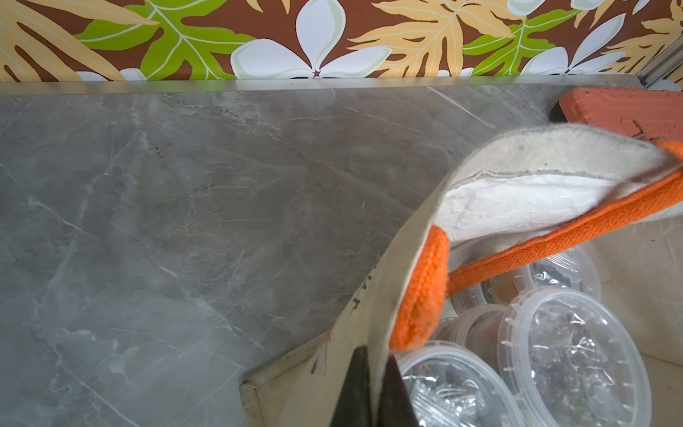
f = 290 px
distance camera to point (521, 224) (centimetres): 16.7
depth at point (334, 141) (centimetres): 38.9
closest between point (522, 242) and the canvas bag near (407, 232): canvas bag near (407, 232)
